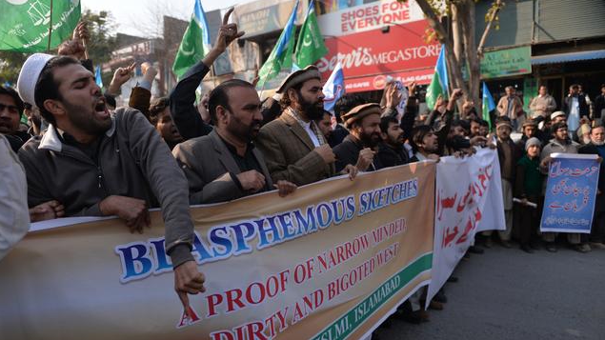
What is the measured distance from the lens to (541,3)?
1292 centimetres

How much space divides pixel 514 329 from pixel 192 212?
3065 mm

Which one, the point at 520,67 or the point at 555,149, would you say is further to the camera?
the point at 520,67

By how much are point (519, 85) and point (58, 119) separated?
14918 millimetres

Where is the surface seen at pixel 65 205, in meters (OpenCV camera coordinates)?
(-0.93, 0.14, 1.63)

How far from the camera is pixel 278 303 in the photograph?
6.69ft

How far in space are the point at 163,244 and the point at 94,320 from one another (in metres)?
0.36

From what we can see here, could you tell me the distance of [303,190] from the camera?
2.31 metres

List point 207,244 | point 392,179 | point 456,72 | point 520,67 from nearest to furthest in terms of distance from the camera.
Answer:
point 207,244, point 392,179, point 456,72, point 520,67

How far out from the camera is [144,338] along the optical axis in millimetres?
1575

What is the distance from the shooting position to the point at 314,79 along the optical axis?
3029 mm

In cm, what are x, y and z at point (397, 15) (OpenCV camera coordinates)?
(352, -570, 1543)

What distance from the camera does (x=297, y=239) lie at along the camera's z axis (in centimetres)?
221

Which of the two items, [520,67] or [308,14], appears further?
[520,67]

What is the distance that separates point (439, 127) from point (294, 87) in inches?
115

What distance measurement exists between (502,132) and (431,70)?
8.55m

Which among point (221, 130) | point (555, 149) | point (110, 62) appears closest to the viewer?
point (221, 130)

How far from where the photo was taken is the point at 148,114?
289 centimetres

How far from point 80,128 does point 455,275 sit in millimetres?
4444

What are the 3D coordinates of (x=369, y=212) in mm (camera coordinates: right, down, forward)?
(457, 294, 2864)

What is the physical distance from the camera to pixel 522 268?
5.18m

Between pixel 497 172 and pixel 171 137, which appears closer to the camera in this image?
pixel 171 137

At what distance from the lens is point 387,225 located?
3.11 metres
